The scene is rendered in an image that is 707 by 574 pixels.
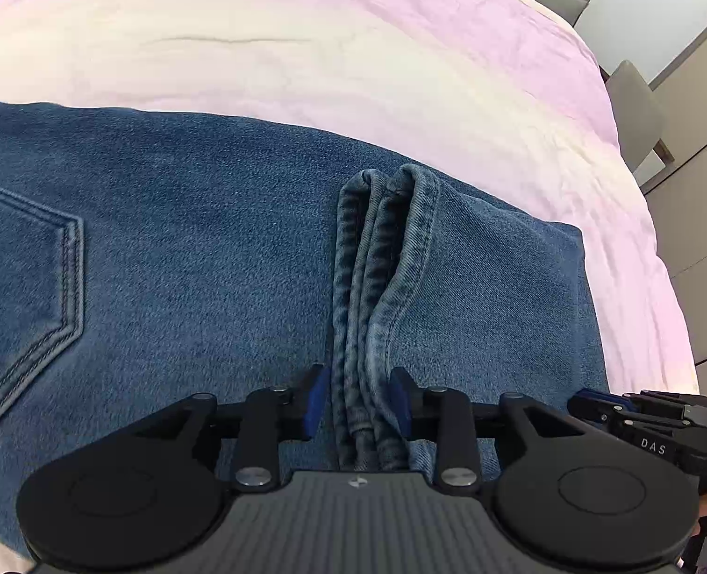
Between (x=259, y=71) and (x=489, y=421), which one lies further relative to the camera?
(x=259, y=71)

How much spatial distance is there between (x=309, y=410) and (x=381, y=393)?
4.3 cm

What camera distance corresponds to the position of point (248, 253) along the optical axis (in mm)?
159

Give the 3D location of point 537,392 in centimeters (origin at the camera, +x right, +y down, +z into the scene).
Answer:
(11.4, 6.5, 18.6)

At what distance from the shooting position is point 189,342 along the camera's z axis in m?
0.131

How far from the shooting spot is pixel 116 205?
0.140 meters

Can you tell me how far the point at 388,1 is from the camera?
37.1 cm

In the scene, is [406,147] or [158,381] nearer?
[158,381]

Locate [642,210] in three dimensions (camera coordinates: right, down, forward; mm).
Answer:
(503, -136, 437)

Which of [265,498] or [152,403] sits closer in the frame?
[265,498]

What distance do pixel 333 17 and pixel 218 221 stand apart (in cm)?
30.4

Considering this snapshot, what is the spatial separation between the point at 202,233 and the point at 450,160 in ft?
0.654

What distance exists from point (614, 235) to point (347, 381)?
0.438 meters

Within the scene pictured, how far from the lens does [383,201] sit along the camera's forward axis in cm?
16.7

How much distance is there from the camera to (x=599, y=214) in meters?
0.374

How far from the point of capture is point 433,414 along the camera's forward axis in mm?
95

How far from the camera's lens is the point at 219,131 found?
17.4cm

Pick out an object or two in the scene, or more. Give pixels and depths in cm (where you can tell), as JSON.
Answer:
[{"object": "grey chair", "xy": [636, 106]}, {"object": "back pocket", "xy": [32, 279]}, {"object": "stacked leg hems", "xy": [379, 279], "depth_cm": 15.8}, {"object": "pink bed cover", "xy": [355, 74], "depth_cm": 26.2}]
